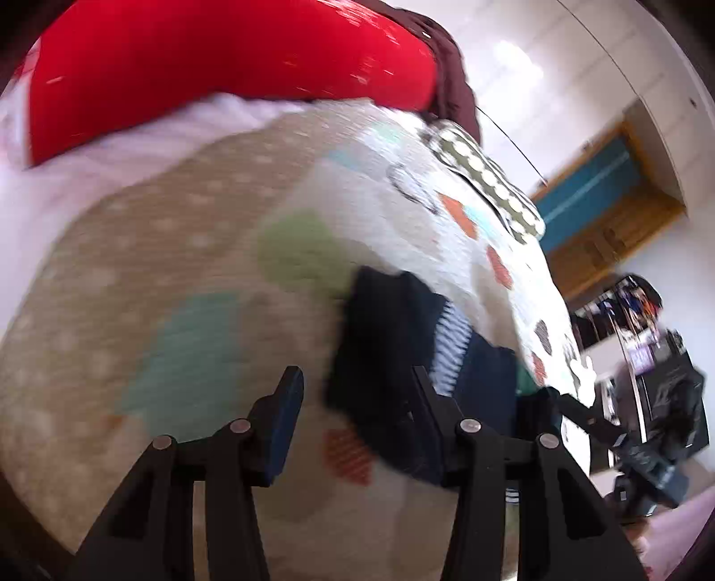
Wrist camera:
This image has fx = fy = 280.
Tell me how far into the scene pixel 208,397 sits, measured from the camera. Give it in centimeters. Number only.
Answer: 11.3
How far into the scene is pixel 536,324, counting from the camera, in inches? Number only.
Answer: 17.4
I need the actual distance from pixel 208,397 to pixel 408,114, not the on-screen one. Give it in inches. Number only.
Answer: 36.8
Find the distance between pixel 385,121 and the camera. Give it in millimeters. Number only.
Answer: 501
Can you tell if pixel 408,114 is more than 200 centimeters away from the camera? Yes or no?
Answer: No.
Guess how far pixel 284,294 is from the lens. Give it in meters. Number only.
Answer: 0.175
